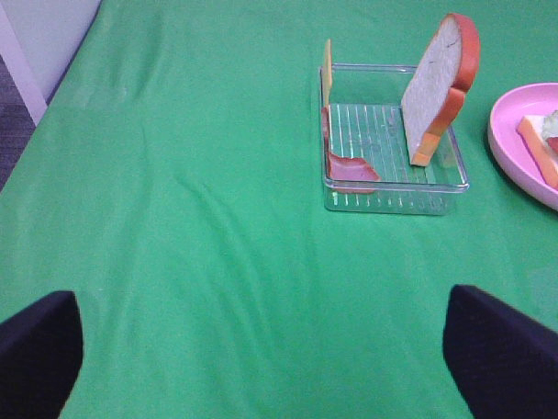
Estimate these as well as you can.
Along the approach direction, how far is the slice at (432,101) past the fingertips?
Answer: 361 mm
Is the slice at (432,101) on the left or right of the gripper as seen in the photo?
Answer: Right
